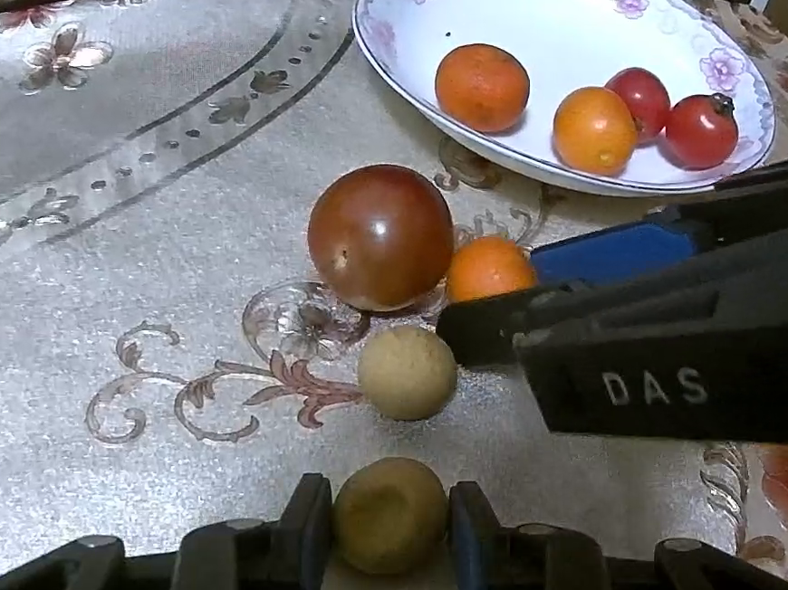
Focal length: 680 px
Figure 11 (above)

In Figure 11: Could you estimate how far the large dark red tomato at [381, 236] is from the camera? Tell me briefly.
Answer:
Its depth is about 180 mm.
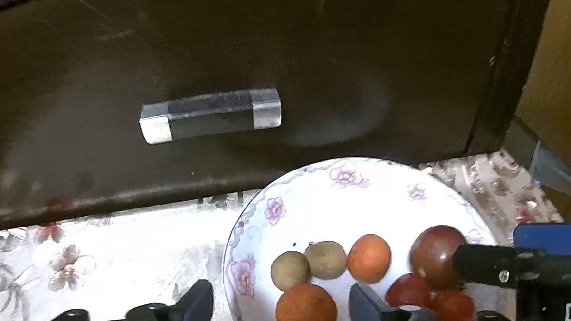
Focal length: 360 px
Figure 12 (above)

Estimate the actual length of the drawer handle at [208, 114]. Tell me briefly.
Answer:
Probably 90 mm.
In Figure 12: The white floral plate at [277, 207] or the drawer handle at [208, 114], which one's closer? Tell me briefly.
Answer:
The drawer handle is closer to the camera.
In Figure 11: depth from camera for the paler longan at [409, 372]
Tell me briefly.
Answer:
Estimated at 174 mm.
